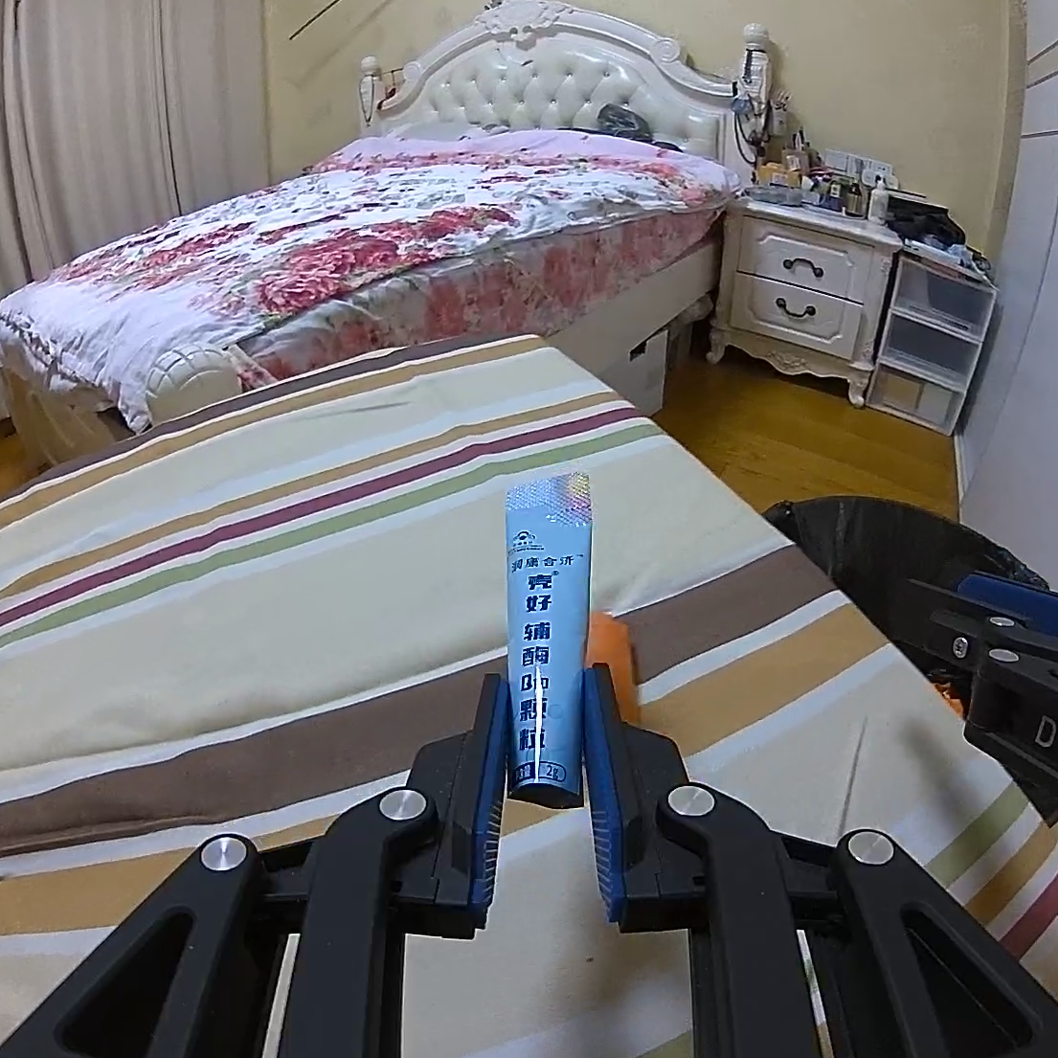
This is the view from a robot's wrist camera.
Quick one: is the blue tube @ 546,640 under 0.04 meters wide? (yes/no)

Yes.

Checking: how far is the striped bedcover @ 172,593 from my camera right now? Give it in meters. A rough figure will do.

Somewhere near 0.23 meters.

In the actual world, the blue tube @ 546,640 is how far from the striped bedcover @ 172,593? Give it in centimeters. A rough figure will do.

About 20 centimeters apart.

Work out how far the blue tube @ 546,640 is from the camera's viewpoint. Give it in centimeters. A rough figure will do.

The depth is 12 centimeters.

